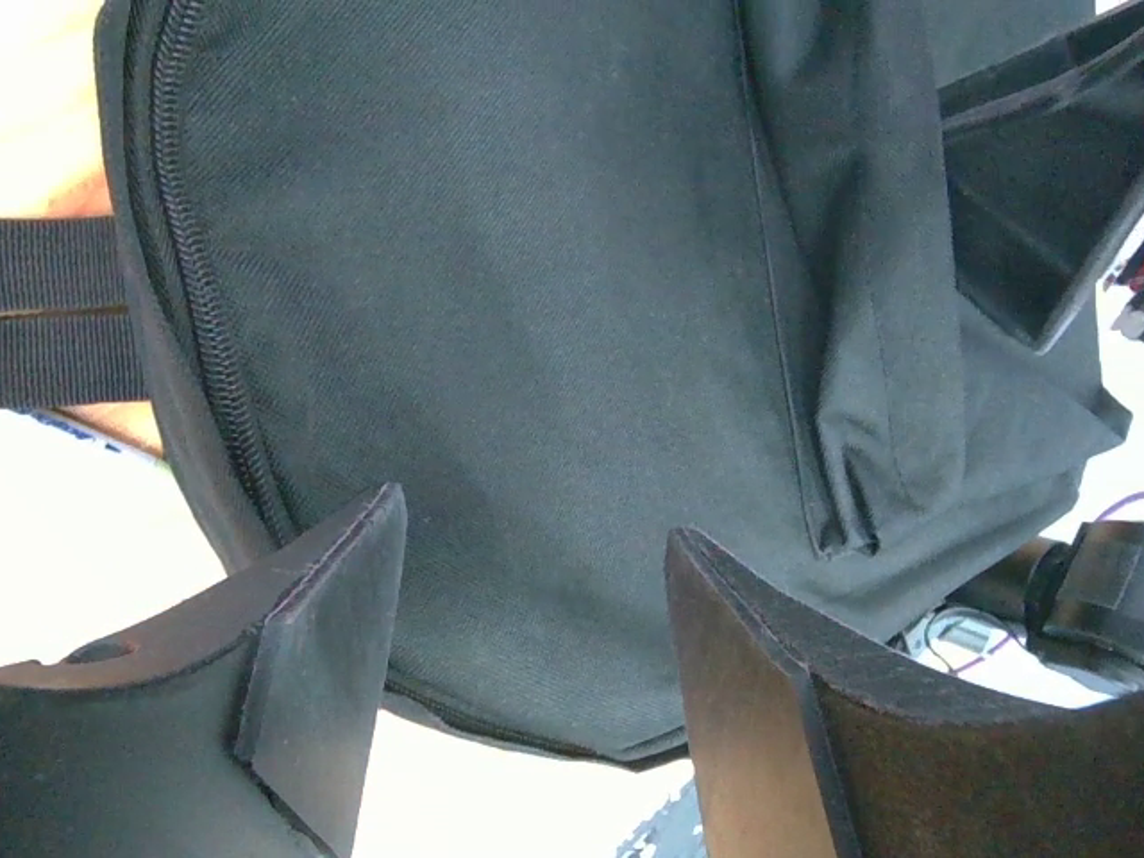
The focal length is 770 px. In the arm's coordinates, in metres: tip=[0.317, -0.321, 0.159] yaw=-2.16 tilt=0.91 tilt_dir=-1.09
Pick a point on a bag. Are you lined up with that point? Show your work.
Bag: at (517, 263)
Going straight down, the gripper lands at: (439, 496)
Offset right in the image ≈ 0.024 m
Offset up in the image ≈ 0.057 m
Image right, in the arm's axes = (cos(yaw), sin(yaw)) = (cos(-2.16), sin(-2.16)) = (-0.556, -0.831)
Image up, in the arm's axes = (-sin(yaw), cos(yaw)) = (0.831, -0.556)
Move = offset right × image right + offset up × image up = 0.024 × (-0.556, -0.831) + 0.057 × (0.831, -0.556) = (0.034, -0.052) m
Goal = tip + move = (0.317, -0.321) + (0.034, -0.052) = (0.351, -0.373) m
Distance to move = √(0.034² + (-0.052)²) = 0.062 m
Lined up (within 0.02 m)? 0.062 ≥ 0.02, so no
